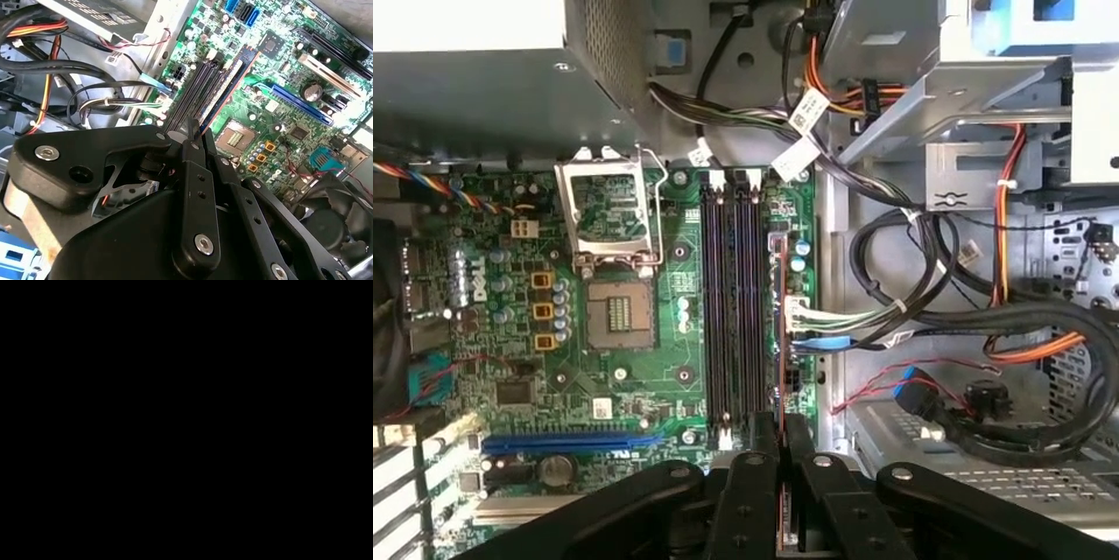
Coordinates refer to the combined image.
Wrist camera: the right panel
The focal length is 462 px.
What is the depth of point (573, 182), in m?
0.26
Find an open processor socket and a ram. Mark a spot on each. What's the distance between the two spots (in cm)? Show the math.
Open processor socket: at (617, 310), depth ≈ 27.8 cm
Ram: at (780, 326), depth ≈ 26.7 cm
Gap across the image ≈ 9.8 cm
Depth gap = 27.8 − 26.7 = 1.1 cm
Distance = √(gap across the image² + depth gap²) = √(9.8² + 1.1²) = 9.9 cm
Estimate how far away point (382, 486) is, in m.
0.26
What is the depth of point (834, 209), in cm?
28.0
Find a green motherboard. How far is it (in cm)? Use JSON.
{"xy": [640, 350], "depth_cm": 28.1}
